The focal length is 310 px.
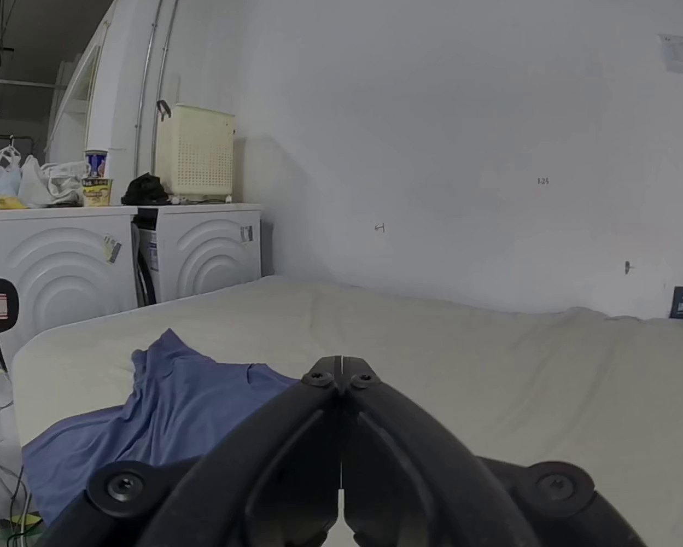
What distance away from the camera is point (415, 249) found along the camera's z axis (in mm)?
1218

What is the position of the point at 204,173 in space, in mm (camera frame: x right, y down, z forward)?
(-696, -489, 1414)

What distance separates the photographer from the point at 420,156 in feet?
3.718

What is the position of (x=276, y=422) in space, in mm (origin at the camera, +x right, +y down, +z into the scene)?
(-17, 40, 76)

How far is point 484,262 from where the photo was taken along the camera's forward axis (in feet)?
3.525

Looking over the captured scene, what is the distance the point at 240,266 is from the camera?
141.9 centimetres

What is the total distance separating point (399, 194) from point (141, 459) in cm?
117.4

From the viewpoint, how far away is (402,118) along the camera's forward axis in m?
1.141

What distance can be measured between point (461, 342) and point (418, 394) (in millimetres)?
273

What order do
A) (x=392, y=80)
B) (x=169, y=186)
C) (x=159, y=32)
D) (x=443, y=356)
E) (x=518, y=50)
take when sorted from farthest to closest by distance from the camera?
(x=159, y=32), (x=169, y=186), (x=392, y=80), (x=518, y=50), (x=443, y=356)

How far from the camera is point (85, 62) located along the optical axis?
1971 millimetres

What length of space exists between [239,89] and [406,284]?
1.533 meters

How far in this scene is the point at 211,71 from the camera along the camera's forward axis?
5.805 feet

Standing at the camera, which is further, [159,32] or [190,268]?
[159,32]

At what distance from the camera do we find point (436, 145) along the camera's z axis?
3.569 feet

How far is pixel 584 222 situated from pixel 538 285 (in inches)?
10.91

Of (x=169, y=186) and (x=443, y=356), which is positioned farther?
(x=169, y=186)

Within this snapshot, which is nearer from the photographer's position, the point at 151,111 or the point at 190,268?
the point at 190,268

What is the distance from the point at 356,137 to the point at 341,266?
1.927 ft

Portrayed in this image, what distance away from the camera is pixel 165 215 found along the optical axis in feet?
3.425

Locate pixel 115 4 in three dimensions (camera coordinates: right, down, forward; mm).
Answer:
(-2102, -2321, 1543)

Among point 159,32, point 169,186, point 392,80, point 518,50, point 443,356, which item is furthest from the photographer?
point 159,32

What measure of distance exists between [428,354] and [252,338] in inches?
17.01
